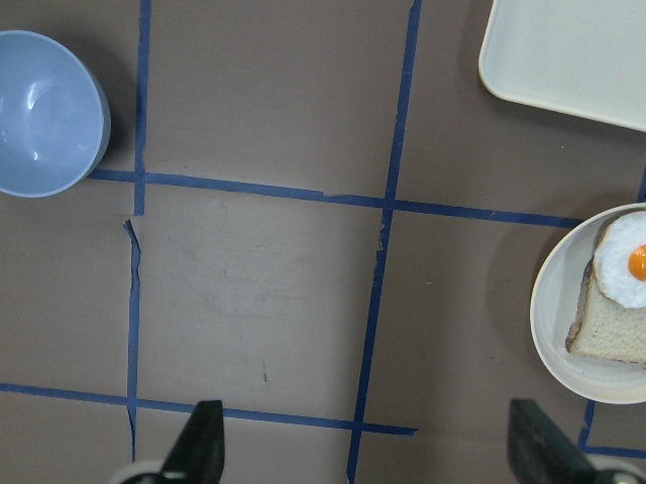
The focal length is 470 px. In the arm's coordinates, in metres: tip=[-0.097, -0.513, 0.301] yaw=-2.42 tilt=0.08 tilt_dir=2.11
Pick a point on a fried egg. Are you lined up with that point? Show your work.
Fried egg: at (620, 254)
Where the gripper would land: (343, 244)
Gap right in the image: about 0.255 m
Gap up in the image: about -0.004 m
Image right, in the arm's axes = (cos(yaw), sin(yaw)) = (cos(-2.42), sin(-2.42)) = (-0.751, -0.661)
Image up, in the arm's axes = (-sin(yaw), cos(yaw)) = (0.661, -0.751)
Move = gap right * image right + gap up * image up = 0.255 * (-0.751, -0.661) + (-0.004) * (0.661, -0.751) = (-0.194, -0.166) m
New position = tip + move = (-0.097, -0.513) + (-0.194, -0.166) = (-0.291, -0.679) m
Length of the move = sqrt((-0.194)^2 + (-0.166)^2) = 0.255 m
Lined up (within 0.02 m)? 0.255 >= 0.02, so no
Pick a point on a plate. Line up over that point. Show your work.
Plate: at (602, 380)
Where the gripper would land: (343, 244)
Gap right in the image: about 0.263 m
Gap up in the image: about -0.141 m
Image right, in the arm's axes = (cos(yaw), sin(yaw)) = (cos(-2.42), sin(-2.42)) = (-0.751, -0.661)
Image up, in the arm's axes = (-sin(yaw), cos(yaw)) = (0.661, -0.751)
Move = gap right * image right + gap up * image up = 0.263 * (-0.751, -0.661) + (-0.141) * (0.661, -0.751) = (-0.291, -0.068) m
New position = tip + move = (-0.097, -0.513) + (-0.291, -0.068) = (-0.388, -0.581) m
Length of the move = sqrt((-0.291)^2 + (-0.068)^2) = 0.299 m
Lined up already (within 0.02 m)? 0.299 >= 0.02, so no
